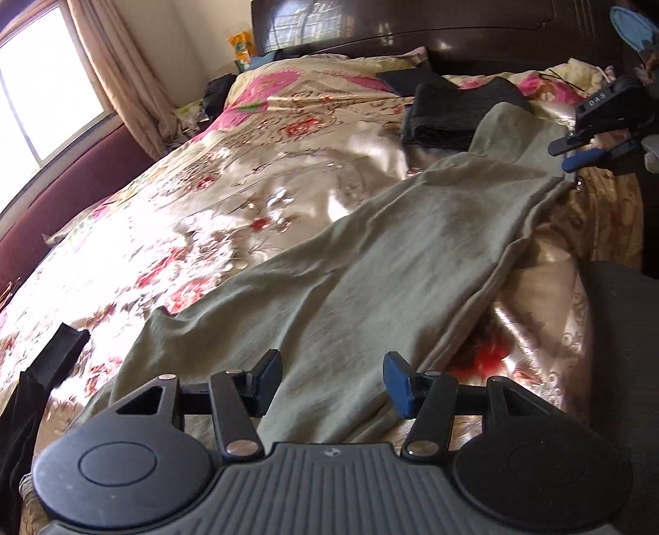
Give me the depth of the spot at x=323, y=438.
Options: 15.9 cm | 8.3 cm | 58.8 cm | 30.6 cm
15.9 cm
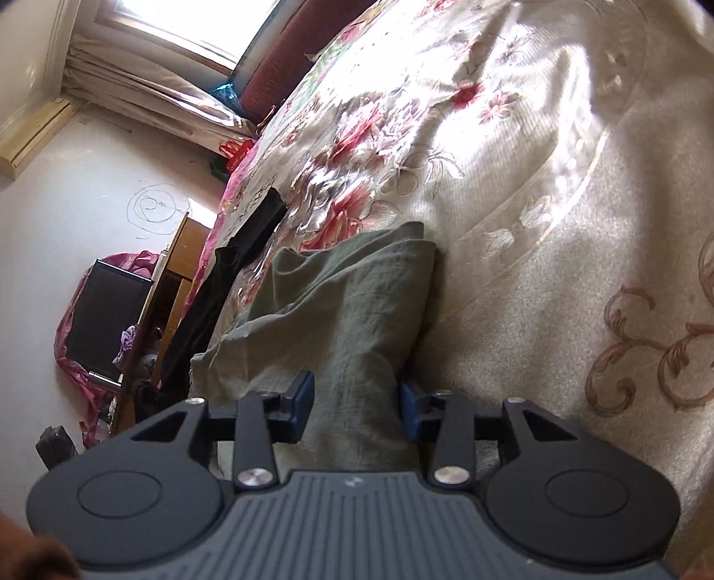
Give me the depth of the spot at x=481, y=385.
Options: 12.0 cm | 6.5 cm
12.0 cm
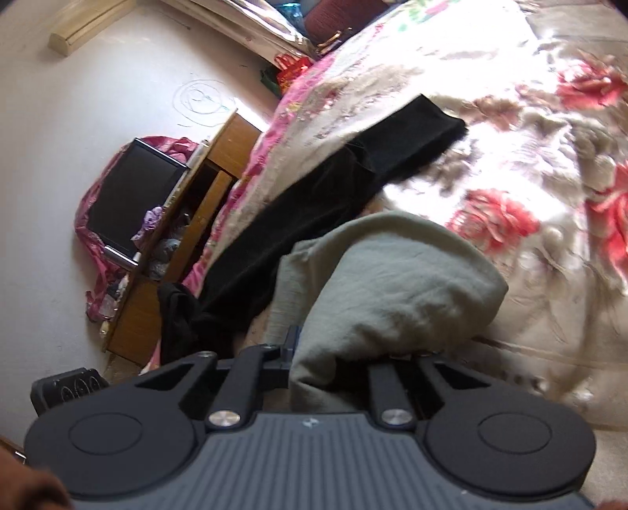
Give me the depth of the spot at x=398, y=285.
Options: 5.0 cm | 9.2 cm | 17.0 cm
9.2 cm
